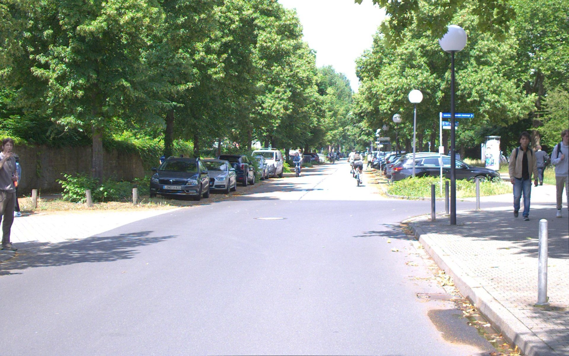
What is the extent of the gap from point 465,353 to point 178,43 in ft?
91.9

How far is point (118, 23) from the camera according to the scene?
92.3ft

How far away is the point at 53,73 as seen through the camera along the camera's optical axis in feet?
95.2

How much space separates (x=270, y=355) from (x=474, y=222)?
552 inches

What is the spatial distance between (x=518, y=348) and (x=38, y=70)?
82.2 ft

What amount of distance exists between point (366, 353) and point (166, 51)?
31343 mm

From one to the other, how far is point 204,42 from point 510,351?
27.6 m

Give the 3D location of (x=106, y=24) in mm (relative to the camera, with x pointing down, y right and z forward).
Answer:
(-4074, -4819, 27830)

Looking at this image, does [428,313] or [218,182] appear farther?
[218,182]

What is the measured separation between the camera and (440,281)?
1260 cm

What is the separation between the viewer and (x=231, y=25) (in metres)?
39.6

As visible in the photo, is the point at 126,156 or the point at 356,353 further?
the point at 126,156

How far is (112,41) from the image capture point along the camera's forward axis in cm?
3396

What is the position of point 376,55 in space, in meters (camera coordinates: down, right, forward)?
(-5.91, 4.71, 51.02)

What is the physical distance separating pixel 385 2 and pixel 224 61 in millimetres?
22845

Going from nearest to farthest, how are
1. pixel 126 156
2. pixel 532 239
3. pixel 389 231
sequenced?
pixel 532 239
pixel 389 231
pixel 126 156

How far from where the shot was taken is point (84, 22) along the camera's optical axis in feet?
93.3

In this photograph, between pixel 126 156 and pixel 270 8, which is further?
pixel 126 156

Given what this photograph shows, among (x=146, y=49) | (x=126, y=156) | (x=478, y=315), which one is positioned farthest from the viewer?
(x=126, y=156)

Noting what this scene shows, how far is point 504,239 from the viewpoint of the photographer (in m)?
17.0

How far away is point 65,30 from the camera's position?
3111 centimetres

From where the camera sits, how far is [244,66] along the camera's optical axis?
40.6 m

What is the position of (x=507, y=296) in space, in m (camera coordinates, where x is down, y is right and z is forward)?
(1.21, 2.25, 10.17)
